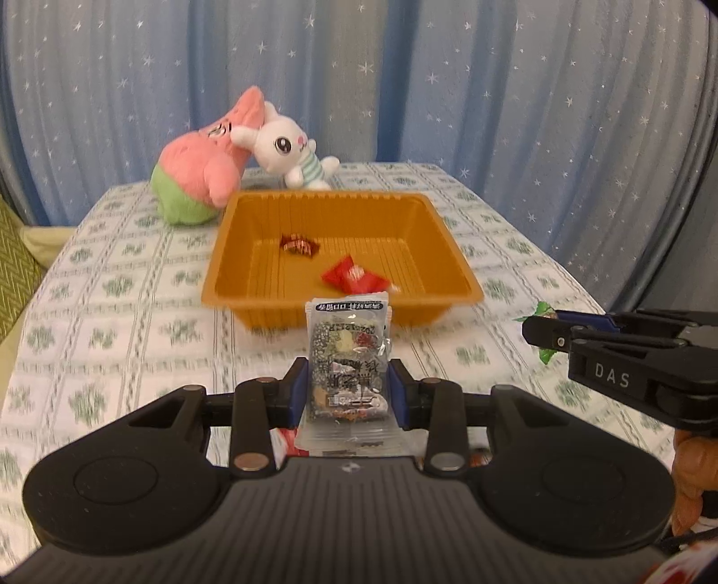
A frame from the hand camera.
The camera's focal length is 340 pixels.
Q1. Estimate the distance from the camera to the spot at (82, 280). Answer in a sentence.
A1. The camera is 35.7 centimeters from the spot at (82, 280).

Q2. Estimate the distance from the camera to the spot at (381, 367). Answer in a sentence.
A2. The camera is 14.2 centimeters from the spot at (381, 367).

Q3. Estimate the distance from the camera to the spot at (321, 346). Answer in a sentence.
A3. The camera is 14.9 centimeters from the spot at (321, 346).

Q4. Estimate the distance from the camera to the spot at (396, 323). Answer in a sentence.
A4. The camera is 35.4 centimeters from the spot at (396, 323).

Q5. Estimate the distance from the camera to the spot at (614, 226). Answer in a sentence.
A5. The camera is 91.6 centimeters from the spot at (614, 226).

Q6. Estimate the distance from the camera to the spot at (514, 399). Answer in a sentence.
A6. The camera is 8.3 centimeters from the spot at (514, 399).

